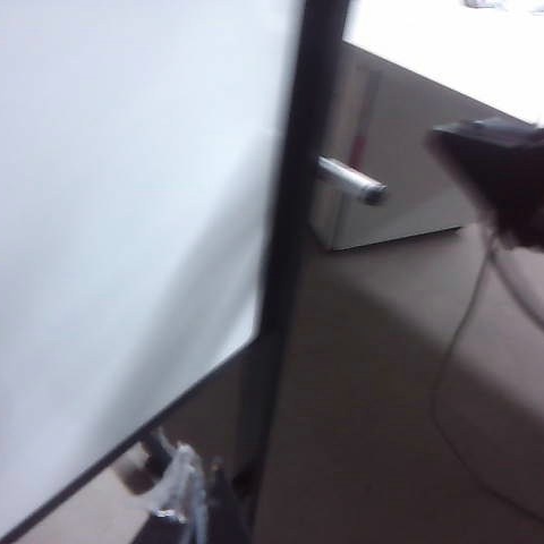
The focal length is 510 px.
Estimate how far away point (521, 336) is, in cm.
140.0
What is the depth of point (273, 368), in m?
0.549
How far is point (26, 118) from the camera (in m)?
0.206
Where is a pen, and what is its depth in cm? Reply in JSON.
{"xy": [351, 179], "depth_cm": 37.1}
